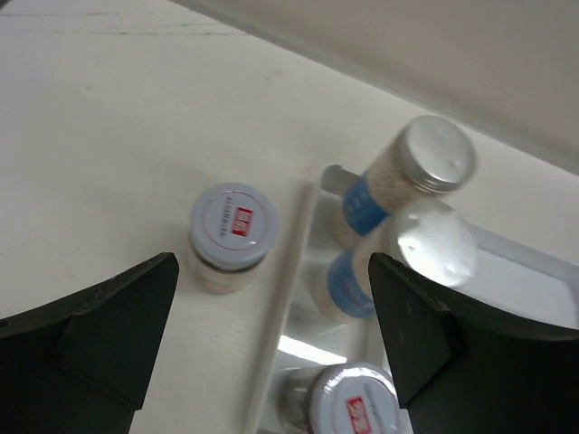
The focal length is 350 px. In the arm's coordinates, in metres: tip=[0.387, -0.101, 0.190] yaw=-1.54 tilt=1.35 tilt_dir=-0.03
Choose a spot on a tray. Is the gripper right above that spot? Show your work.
Tray: pixel (302, 339)
Where the gripper would land: (219, 329)
Gap right in the picture ≈ 0.074 m
Gap up in the picture ≈ -0.005 m
Picture right, in the arm's axes = (cos(yaw), sin(yaw)) = (cos(-1.54), sin(-1.54)) = (0.031, -1.000)
Picture up, in the arm's axes = (-sin(yaw), cos(yaw)) = (1.000, 0.031)
Move = gap right × picture right + gap up × picture up = 0.074 × (0.031, -1.000) + (-0.005) × (1.000, 0.031) = (-0.003, -0.074) m
New position = tip + move = (0.387, -0.101) + (-0.003, -0.074) = (0.384, -0.175) m
Distance to move = √((-0.003)² + (-0.074)²) = 0.074 m
Lined up (within 0.02 m)? 0.074 ≥ 0.02, so no
